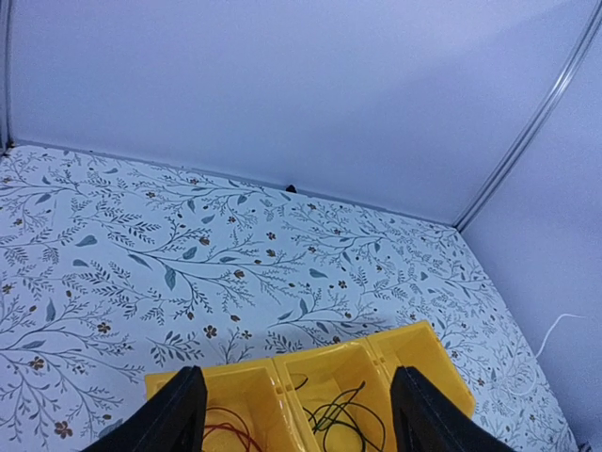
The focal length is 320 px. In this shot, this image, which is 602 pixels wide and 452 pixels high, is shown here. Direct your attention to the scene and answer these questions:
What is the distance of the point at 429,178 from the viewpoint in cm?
76.3

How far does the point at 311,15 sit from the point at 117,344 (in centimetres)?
54.6

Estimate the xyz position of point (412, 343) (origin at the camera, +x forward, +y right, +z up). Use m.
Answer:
(0.411, 0.161, -0.171)

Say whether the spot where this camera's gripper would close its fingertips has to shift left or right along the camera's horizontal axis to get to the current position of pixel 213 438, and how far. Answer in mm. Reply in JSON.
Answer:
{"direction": "left", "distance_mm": 85}

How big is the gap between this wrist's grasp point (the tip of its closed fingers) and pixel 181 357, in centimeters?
28.1

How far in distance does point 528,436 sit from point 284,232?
1.970 feet

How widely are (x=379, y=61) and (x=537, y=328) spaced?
2.406 ft

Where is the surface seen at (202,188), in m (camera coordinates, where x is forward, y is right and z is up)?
(0.553, -0.170, 0.058)

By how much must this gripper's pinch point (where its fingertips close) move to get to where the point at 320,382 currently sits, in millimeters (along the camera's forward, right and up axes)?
(264, 27, -145)

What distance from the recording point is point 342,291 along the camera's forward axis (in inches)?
19.75

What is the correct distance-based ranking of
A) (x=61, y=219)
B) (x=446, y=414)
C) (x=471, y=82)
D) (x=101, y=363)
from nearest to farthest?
(x=446, y=414), (x=101, y=363), (x=61, y=219), (x=471, y=82)

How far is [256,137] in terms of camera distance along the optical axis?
1.948 feet

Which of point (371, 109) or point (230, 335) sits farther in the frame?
point (371, 109)

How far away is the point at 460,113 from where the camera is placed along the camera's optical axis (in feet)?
2.11

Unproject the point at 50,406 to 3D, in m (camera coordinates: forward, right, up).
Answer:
(0.212, -0.242, -0.181)

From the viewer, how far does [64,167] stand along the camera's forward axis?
447 mm

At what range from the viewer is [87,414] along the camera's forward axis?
0.23 metres

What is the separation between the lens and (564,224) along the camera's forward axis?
60.5cm

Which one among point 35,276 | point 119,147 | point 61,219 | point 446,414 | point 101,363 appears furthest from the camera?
point 119,147

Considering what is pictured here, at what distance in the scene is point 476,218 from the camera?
0.87 metres

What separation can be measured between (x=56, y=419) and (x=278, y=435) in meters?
0.22

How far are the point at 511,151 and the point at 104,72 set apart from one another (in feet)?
3.21

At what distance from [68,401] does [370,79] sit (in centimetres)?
66.2

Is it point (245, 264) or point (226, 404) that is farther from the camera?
point (245, 264)

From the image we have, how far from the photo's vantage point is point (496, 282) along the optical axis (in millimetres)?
772

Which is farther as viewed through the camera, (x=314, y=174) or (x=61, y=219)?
(x=314, y=174)

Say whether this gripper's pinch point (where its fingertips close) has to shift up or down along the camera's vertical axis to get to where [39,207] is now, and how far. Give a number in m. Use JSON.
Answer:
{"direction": "up", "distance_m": 0.072}
